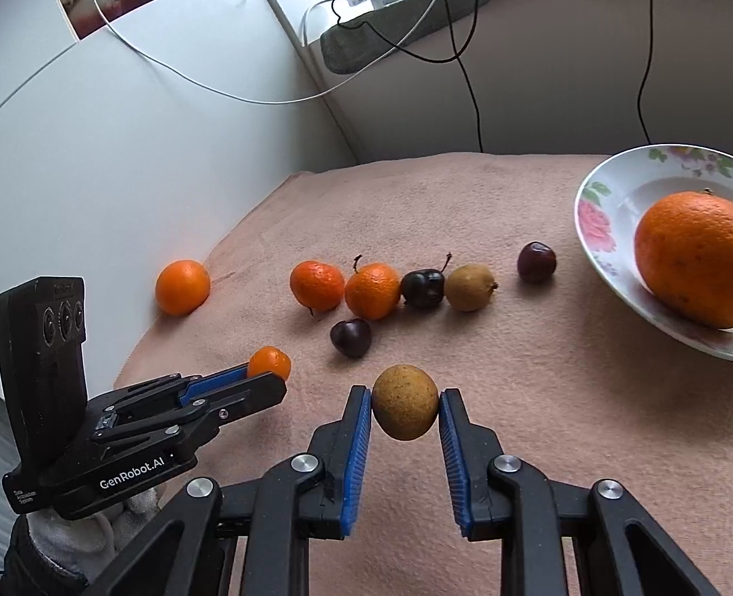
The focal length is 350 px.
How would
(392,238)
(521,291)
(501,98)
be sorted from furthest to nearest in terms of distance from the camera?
(501,98), (392,238), (521,291)

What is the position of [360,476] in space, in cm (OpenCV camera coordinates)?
(-0.3, 4.9, 8.6)

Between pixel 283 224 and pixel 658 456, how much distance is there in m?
0.416

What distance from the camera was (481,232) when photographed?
0.774ft

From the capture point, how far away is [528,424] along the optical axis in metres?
0.133

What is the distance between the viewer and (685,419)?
9.3cm

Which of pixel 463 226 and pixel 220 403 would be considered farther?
pixel 463 226

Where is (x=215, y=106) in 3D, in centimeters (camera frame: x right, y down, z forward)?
(-22.0, -27.0, 40.3)

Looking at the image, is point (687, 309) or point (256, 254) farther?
point (256, 254)

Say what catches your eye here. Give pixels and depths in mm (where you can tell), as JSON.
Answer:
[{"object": "large orange", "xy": [703, 268]}, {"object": "brown fruit", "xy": [404, 408], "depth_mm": 111}]

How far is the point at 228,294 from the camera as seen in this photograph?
35.6 cm

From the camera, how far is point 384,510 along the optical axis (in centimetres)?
13.6

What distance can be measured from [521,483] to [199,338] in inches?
13.02

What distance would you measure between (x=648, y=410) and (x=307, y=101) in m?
0.609

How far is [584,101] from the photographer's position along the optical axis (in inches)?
12.03

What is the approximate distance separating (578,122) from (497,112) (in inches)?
4.35

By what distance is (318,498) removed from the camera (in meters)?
0.069

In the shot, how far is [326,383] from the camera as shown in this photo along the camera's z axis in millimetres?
206
